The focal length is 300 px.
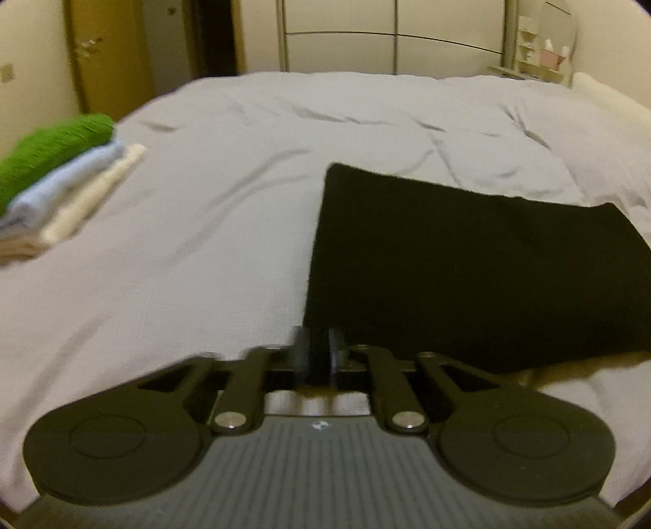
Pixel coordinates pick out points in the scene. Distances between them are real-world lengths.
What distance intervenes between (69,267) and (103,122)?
0.964ft

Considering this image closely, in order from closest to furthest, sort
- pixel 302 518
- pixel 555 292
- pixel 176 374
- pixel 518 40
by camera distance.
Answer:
pixel 302 518
pixel 176 374
pixel 555 292
pixel 518 40

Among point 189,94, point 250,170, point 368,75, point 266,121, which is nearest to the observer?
point 250,170

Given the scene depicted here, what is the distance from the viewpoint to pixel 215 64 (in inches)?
102.90

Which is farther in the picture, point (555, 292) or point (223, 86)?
point (223, 86)

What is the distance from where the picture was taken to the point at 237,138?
47.2 cm

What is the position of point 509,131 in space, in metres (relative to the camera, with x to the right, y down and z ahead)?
(0.467, -0.316, 0.588)

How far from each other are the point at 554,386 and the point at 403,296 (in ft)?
0.456

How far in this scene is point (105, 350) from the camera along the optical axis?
0.586ft

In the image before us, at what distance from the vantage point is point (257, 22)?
1520mm

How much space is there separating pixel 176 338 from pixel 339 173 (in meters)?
0.199

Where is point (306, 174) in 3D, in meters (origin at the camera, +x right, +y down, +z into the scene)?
(-0.018, -0.111, 0.382)

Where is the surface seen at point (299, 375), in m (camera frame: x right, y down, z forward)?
(-0.007, 0.038, 0.095)

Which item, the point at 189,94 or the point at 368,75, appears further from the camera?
the point at 368,75

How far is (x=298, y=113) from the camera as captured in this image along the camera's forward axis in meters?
0.586

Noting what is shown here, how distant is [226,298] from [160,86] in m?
3.424

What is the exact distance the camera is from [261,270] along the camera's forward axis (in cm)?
24.6

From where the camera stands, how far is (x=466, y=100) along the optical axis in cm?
76.4

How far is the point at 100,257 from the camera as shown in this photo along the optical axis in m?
0.261

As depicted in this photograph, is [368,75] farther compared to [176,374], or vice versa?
[368,75]

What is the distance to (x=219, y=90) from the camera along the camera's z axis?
2.434 feet

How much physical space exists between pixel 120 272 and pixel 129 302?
0.047 metres

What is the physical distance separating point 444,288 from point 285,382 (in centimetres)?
13.5
